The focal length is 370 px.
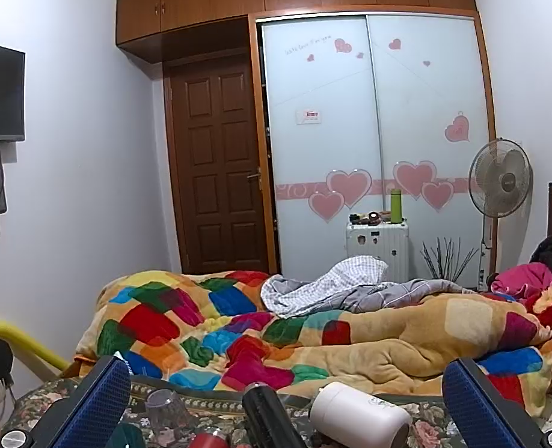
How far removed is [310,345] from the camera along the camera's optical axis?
3.154ft

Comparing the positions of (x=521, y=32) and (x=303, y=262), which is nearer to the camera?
(x=521, y=32)

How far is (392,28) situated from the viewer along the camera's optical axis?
208.9 cm

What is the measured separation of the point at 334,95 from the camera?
2229 mm

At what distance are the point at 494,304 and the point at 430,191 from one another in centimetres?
154.9

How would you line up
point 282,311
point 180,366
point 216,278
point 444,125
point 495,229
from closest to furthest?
point 180,366
point 282,311
point 216,278
point 495,229
point 444,125

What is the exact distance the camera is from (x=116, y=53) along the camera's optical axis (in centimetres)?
233.4

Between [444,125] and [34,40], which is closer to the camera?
[34,40]

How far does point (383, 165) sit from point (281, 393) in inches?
71.28

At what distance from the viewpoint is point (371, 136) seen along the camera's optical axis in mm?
2230

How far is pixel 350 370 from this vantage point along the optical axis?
812 mm

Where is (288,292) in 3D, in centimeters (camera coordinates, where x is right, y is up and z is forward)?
(4.2, -23.7, 127.2)

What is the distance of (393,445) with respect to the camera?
402mm

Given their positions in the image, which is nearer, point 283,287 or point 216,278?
point 283,287

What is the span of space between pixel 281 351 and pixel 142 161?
7.440 feet

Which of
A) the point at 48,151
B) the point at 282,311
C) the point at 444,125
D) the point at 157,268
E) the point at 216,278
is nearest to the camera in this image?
the point at 282,311

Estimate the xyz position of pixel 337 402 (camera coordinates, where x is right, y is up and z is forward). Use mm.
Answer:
(84, -244, 466)

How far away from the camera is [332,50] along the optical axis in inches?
85.85

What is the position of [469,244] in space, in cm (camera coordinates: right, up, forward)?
(125.6, -11.4, 219.1)

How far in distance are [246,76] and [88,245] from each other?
1787 mm

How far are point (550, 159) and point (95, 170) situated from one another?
254.3 cm

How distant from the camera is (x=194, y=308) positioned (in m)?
1.147

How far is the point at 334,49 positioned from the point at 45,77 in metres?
1.712
